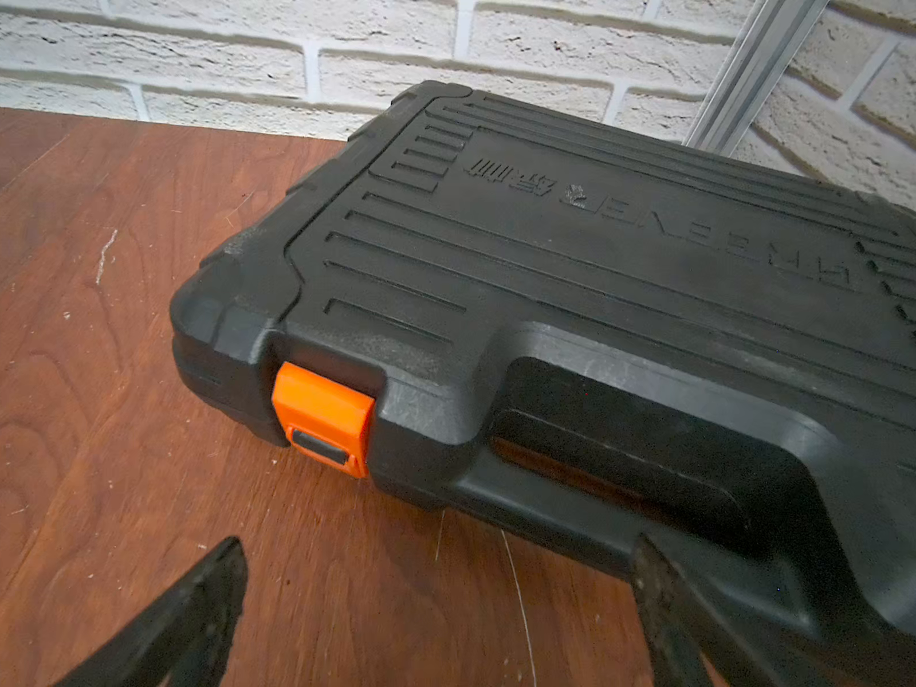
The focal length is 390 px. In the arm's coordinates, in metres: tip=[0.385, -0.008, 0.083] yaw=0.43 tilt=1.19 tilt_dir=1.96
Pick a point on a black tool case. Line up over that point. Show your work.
Black tool case: pixel (623, 285)
Spot straight below the gripper: (421, 610)
Offset right in the picture ≈ 0.077 m
Offset up in the picture ≈ 0.100 m
Picture right, in the arm's axes = (cos(yaw), sin(yaw)) = (cos(0.43), sin(0.43)) = (0.909, 0.417)
Picture up, in the arm's axes = (-sin(yaw), cos(yaw)) = (-0.417, 0.909)
Move = offset right × picture right + offset up × picture up = 0.077 × (0.909, 0.417) + 0.100 × (-0.417, 0.909) = (0.028, 0.123) m
New position = tip + move = (0.385, -0.008) + (0.028, 0.123) = (0.413, 0.115) m
Length of the move = √(0.028² + 0.123²) = 0.126 m
Lined up before moving (within 0.02 m)? 0.126 ≥ 0.02, so no
